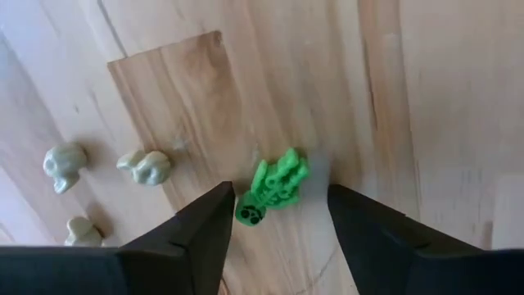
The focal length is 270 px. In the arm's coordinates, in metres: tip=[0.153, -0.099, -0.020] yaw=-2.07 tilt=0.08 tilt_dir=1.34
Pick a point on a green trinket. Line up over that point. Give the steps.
Green trinket: pixel (273, 184)
Spot straight below the gripper: (288, 195)
Gap right in the image: about -0.006 m
Gap up in the image: about 0.009 m
Image right, in the arm's axes = (cos(yaw), sin(yaw)) = (cos(-2.07), sin(-2.07)) = (-0.479, -0.878)
Image up, in the arm's axes = (-sin(yaw), cos(yaw)) = (0.878, -0.479)
Move = gap right * image right + gap up * image up = -0.006 * (-0.479, -0.878) + 0.009 * (0.878, -0.479) = (0.011, 0.001) m
Target = tip + move = (0.153, -0.099) + (0.011, 0.001) = (0.164, -0.098) m
Length of the move = sqrt(0.011^2 + 0.001^2) = 0.011 m
Lined up already (within 0.02 m)? 0.011 < 0.02, so yes
